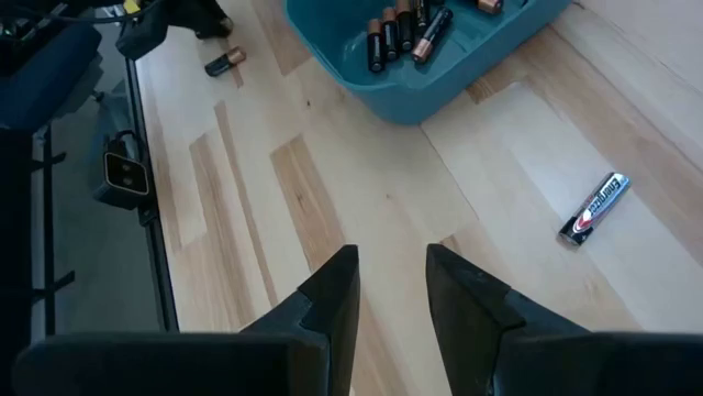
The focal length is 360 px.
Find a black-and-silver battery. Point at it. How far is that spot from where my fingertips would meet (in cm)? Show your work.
Where the fingertips would meet: at (390, 263), depth ≈ 10.9 cm
Black-and-silver battery: at (594, 206), depth ≈ 21.2 cm
Forward = object depth - fingertip depth = 21.2 - 10.9 = 10.3 cm
Right of the fingertips ≈ 13.2 cm
Down from the fingertips ≈ -1.6 cm
Distance = √(forward² + right² + down²) = √(10.3² + 13.2² + (-1.6)²) = 16.8 cm
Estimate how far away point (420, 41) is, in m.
0.293
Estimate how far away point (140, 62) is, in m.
0.483
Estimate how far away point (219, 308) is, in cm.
31.2
